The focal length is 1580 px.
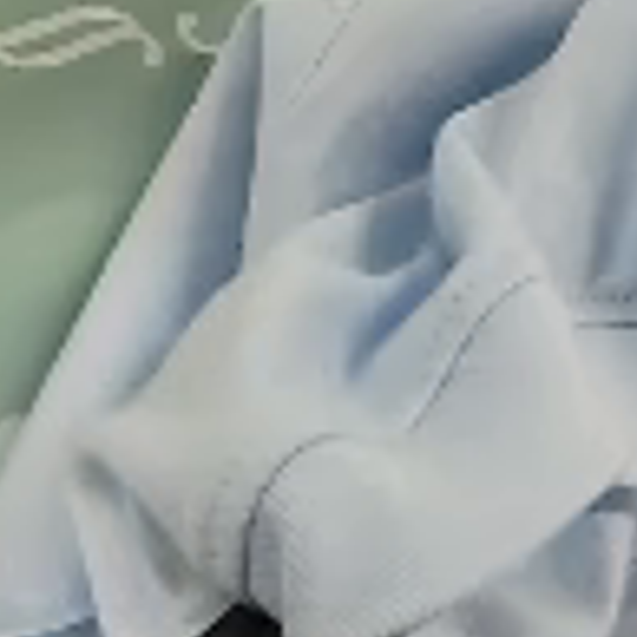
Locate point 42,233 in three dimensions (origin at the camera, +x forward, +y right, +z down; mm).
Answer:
(228, -40, -12)

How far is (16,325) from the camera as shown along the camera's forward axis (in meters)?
0.228

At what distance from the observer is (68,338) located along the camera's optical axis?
0.756 ft

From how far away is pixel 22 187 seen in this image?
0.227m

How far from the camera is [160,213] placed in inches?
8.98

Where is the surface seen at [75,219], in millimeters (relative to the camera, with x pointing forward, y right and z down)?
(230, -35, -14)

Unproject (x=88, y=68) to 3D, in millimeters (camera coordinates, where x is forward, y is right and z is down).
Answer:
(228, -33, -36)

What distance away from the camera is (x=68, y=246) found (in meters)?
0.230

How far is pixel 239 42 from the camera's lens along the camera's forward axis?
231 millimetres

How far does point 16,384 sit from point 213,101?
0.050m

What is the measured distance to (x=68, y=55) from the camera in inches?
8.94

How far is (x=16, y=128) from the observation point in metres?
0.225

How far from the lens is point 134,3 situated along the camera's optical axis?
0.754 feet
